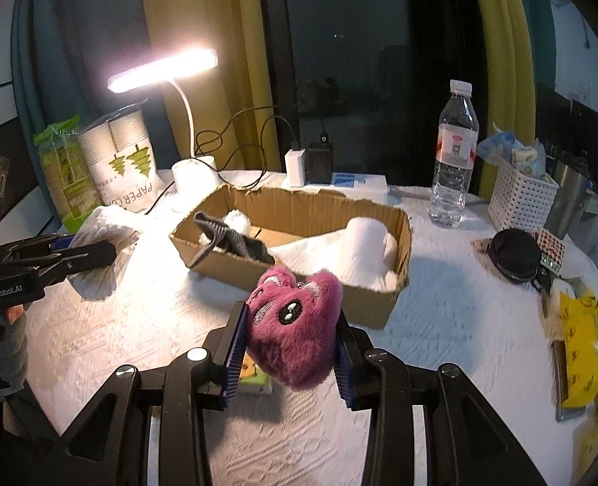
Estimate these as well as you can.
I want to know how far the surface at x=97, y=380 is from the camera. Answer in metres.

roughly 0.176 m

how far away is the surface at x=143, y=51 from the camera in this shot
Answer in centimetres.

roughly 40.7 cm

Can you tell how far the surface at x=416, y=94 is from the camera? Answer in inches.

roughly 26.6 in

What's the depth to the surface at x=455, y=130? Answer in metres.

roughly 0.260 m

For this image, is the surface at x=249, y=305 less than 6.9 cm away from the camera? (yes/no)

no

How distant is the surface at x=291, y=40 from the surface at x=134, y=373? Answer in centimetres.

roughly 85.4 cm

